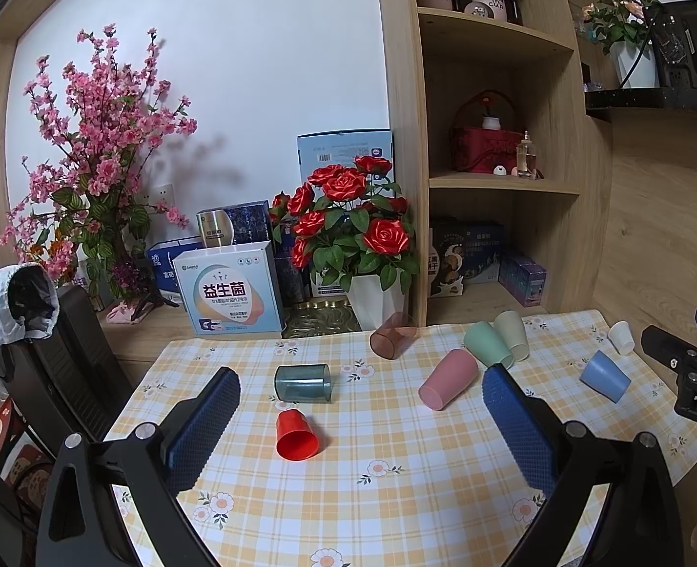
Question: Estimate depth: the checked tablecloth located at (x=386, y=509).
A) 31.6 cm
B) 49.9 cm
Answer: A) 31.6 cm

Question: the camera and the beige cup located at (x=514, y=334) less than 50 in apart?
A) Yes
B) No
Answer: A) Yes

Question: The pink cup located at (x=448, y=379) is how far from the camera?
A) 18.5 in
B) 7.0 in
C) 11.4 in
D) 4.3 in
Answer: A) 18.5 in

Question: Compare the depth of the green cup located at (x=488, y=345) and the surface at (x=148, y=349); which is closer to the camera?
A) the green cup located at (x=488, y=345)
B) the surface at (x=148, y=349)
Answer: A) the green cup located at (x=488, y=345)

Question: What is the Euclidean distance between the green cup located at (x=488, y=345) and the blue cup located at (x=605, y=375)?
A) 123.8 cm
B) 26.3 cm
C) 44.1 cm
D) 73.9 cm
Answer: B) 26.3 cm

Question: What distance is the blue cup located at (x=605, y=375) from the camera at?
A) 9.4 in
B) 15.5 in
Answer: B) 15.5 in

